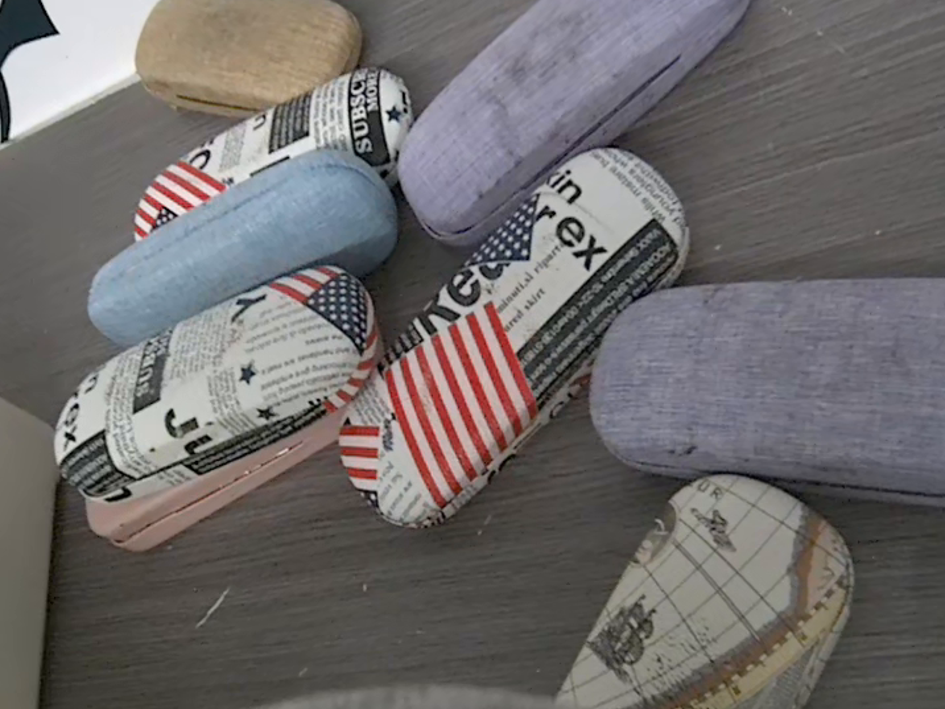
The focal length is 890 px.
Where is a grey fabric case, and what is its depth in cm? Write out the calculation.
Pixel: (943, 392)
Endpoints: (879, 498), (892, 279)
Size in the image = √((892 − 879)² + (498 − 279)²) = 219 px
Physical size ≈ 6.1 cm
Distance from the camera = focal length × physical size / size in the image = 890 × 6.1 / 219 = 24.8 cm
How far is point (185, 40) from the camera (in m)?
0.49
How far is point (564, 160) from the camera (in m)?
0.36
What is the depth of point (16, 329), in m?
0.56
